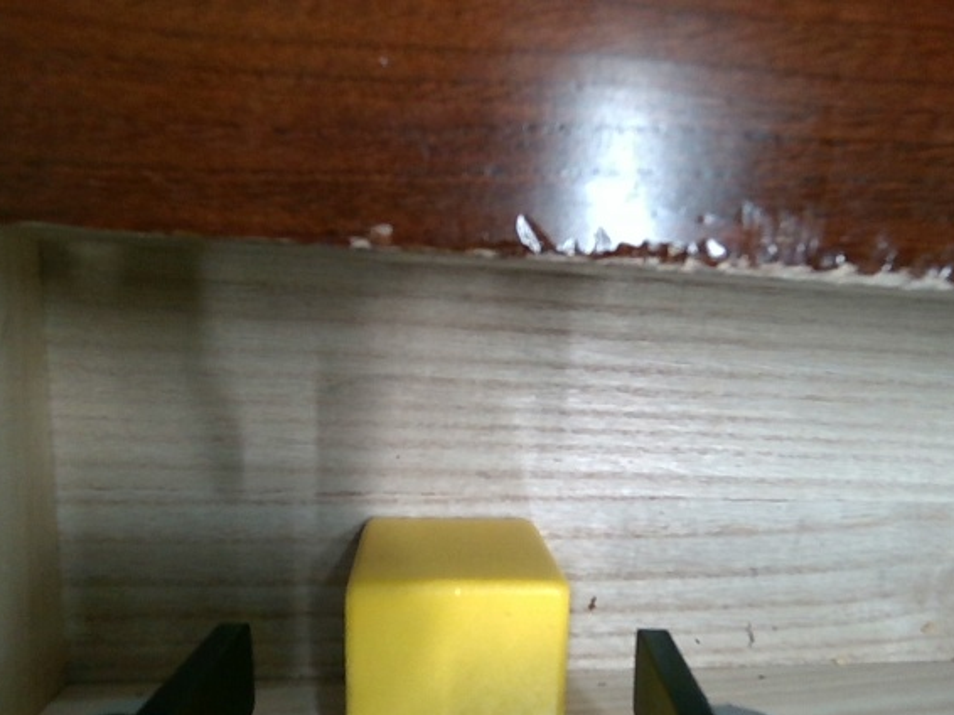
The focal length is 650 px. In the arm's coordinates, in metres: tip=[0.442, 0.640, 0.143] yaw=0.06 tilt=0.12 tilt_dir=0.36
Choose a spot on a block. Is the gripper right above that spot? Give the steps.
Block: pixel (457, 648)
Spot straight below the gripper: (450, 644)
Error right in the image ≈ 0.000 m
Error up in the image ≈ 0.008 m
Image right, in the arm's axes = (cos(yaw), sin(yaw)) = (cos(0.06), sin(0.06)) = (0.998, 0.060)
Image up, in the arm's axes = (-sin(yaw), cos(yaw)) = (-0.060, 0.998)
Move = error right × image right + error up × image up = 0.000 × (0.998, 0.060) + 0.008 × (-0.060, 0.998) = (0.000, 0.008) m
Target = tip + move = (0.442, 0.640) + (0.000, 0.008) = (0.442, 0.648) m
Distance to move = √(0.000² + 0.008²) = 0.008 m
Lined up (within 0.02 m)? 0.008 < 0.02, so yes
